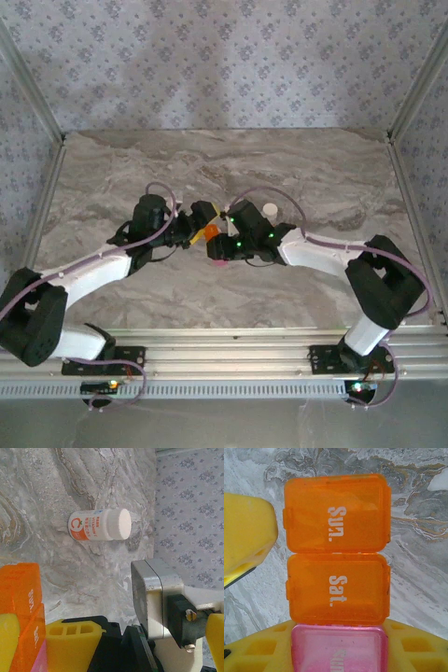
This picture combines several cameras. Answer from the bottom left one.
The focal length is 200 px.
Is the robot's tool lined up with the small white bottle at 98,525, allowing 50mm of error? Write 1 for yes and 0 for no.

1

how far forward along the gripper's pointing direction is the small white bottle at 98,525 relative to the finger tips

~18.3cm

